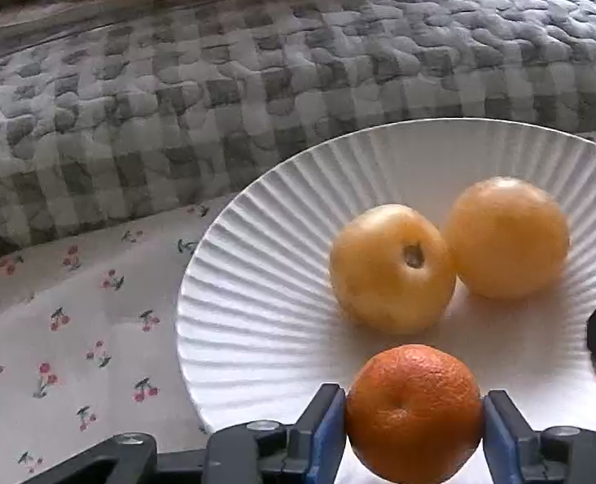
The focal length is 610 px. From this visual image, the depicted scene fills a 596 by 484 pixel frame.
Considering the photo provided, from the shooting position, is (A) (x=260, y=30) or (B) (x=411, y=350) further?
(A) (x=260, y=30)

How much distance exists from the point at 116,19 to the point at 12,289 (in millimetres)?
213

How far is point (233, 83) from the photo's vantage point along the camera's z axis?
1.089 feet

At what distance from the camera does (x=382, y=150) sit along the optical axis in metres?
0.290

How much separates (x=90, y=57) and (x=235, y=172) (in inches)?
5.28

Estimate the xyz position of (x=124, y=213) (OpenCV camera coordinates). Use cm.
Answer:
(-10.0, -1.6, 33.7)

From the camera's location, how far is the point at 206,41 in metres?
0.359

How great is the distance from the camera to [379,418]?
129 millimetres

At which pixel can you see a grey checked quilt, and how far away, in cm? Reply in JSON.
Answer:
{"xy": [269, 55], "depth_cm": 34.0}

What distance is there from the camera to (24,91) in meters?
0.347

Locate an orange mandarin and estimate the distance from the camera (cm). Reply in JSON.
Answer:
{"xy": [415, 407], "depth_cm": 12.6}

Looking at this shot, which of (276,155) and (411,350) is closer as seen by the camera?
(411,350)

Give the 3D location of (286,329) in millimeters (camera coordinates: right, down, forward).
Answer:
(-5, 34, 235)

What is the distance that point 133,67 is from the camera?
0.345 m

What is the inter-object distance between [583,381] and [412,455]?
0.108 metres

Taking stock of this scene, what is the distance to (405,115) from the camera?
0.333m

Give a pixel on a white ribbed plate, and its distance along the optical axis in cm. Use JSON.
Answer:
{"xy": [235, 276], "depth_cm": 24.4}

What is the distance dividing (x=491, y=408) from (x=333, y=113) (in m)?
0.235

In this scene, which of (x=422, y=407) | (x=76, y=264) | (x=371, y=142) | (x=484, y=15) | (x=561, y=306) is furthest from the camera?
(x=484, y=15)

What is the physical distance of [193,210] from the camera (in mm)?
328
